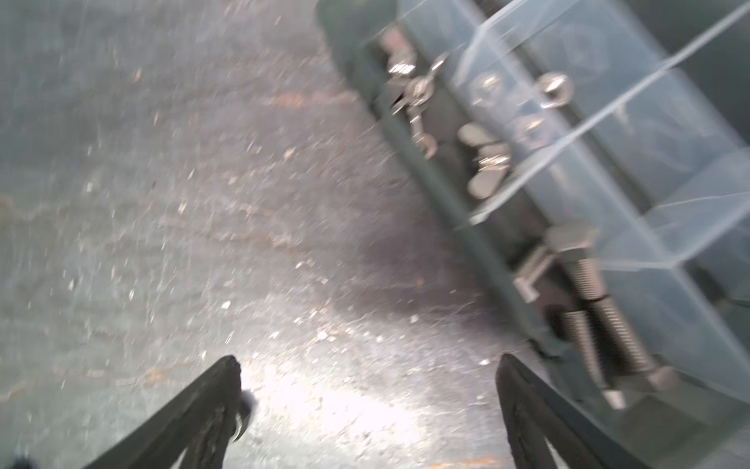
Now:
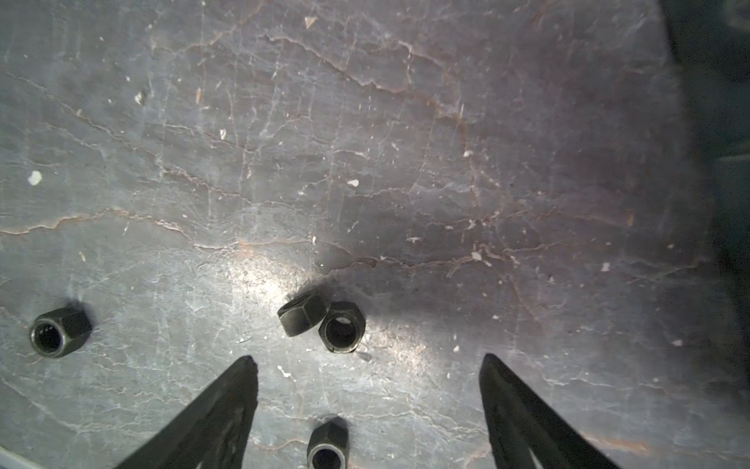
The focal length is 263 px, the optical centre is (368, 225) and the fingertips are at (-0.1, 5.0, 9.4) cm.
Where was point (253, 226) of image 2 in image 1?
[158, 356]
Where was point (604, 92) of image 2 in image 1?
[375, 203]
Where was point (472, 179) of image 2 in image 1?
[306, 281]
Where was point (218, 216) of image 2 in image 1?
[132, 356]
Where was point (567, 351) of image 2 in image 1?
[407, 392]
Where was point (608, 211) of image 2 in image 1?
[403, 278]
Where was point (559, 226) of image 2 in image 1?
[373, 297]
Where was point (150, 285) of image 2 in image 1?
[82, 428]
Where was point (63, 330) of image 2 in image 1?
out of view
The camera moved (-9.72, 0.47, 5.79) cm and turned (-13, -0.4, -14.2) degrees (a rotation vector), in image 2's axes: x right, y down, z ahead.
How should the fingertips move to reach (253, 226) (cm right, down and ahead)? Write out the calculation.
Match in image 1: (158, 356)
Lens distortion: small
Corrected for the turn = (158, 356) rotated by (13, 0.4, 14.2) degrees = (156, 238)
Disparity in x = 156 - 253 = -97 px
Pixels from centre = 156 - 368 = -212 px
Depth = (focal length × move right - pixels from centre × move ahead) / disparity = (263 × (-9.72) - (-212) × 5.79) / (-97) = (-2556.36 - (-1227.48)) / (-97) = -1328.88 / (-97) = 13.7 cm
Right of the camera = (x - centre x) × depth / focal length = (253 - 368) × 13.7 / 263 = -6.0 cm
Down from the camera = (y - centre y) × depth / focal length = (226 - 225) × 13.7 / 263 = 0.1 cm
From the fingertips = (right, down, depth) - fingertips = (-6.0, 0.1, 13.7) - (-0.1, 5.0, 9.4) = (-5.9, -4.9, 4.3) cm
Between the fingers? no
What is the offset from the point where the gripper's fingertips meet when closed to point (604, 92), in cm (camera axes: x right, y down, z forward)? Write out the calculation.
Match in image 1: (375, 203)
Lens distortion: small
Corrected for the turn = (375, 203) rotated by (13, 0.4, 14.2) degrees = (390, 144)
Disparity in x = 390 - 604 = -214 px
Pixels from centre = 390 - 368 = 22 px
Depth = (focal length × move right - pixels from centre × move ahead) / disparity = (263 × (-9.72) - 22 × 5.79) / (-214) = (-2556.36 - 127.38) / (-214) = -2683.74 / (-214) = 12.5 cm
Right of the camera ≈ 11.2 cm
Down from the camera ≈ -6.0 cm
From the fingertips = (right, down, depth) - fingertips = (11.2, -6.0, 12.5) - (-0.1, 5.0, 9.4) = (11.3, -11.0, 3.1) cm
Between the fingers? no
